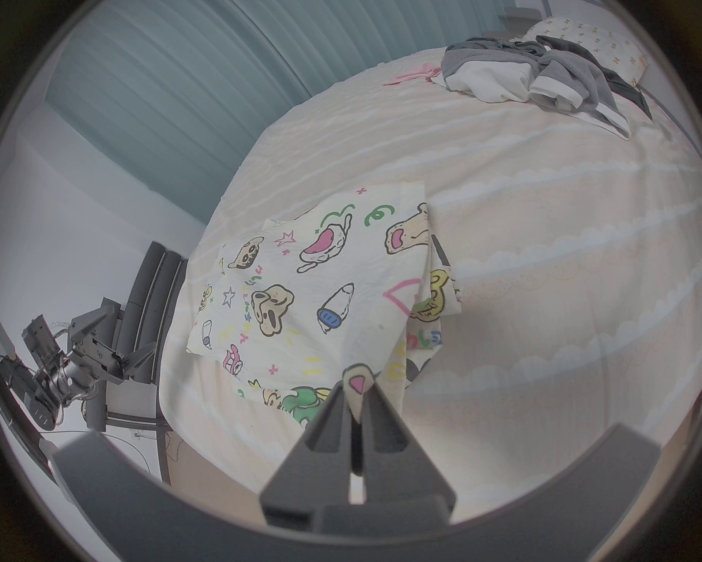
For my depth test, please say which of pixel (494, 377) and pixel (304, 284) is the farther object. pixel (304, 284)
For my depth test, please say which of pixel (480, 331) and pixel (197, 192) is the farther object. pixel (197, 192)
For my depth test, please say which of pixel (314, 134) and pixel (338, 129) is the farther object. pixel (314, 134)
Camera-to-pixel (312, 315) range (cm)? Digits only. 11.9
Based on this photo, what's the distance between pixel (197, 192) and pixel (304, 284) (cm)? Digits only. 210.7
